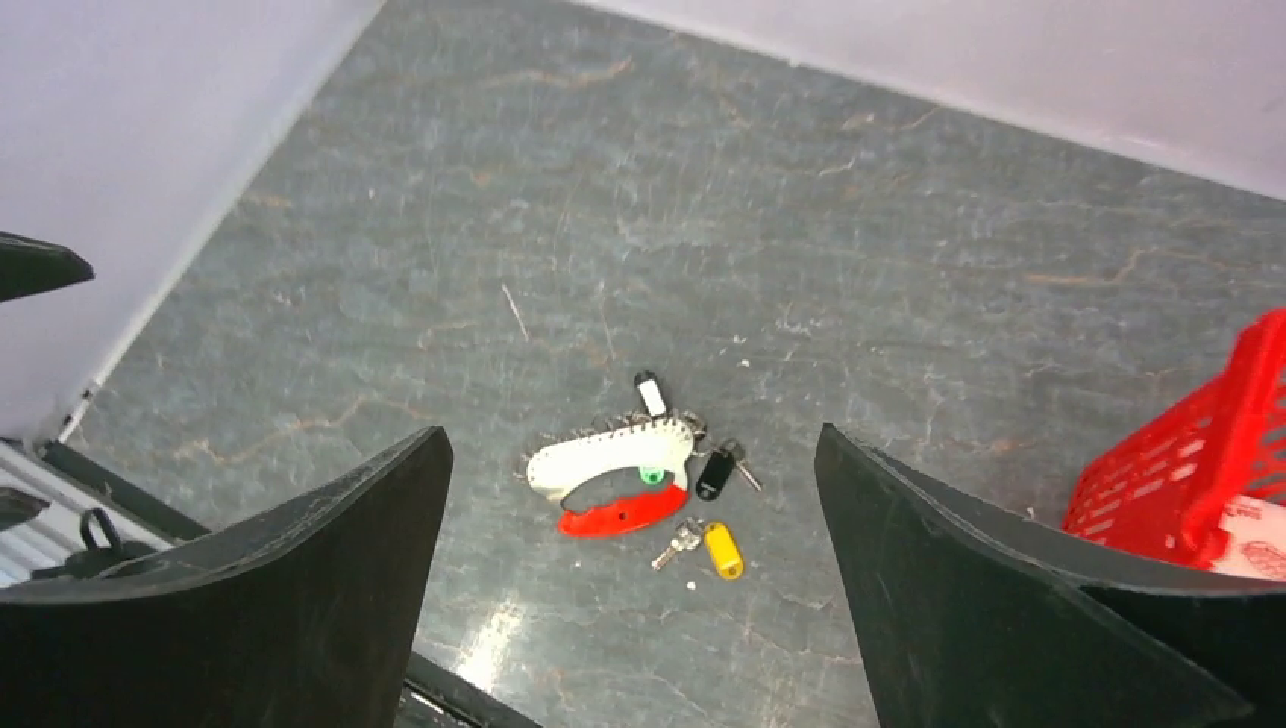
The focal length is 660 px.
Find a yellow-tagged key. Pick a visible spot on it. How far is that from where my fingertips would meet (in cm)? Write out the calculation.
Where the fingertips would meet: pixel (631, 442), depth ≈ 14.9 cm
Yellow-tagged key: pixel (721, 546), depth ≈ 55.1 cm
Forward = object depth − fingertip depth = 55.1 − 14.9 = 40.2 cm
Right of the fingertips ≈ 7.0 cm
Down from the fingertips ≈ 13.6 cm
Distance = √(forward² + right² + down²) = √(40.2² + 7.0² + 13.6²) = 43.0 cm
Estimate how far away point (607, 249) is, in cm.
66.6
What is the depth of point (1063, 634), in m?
0.064
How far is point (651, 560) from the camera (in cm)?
55.8
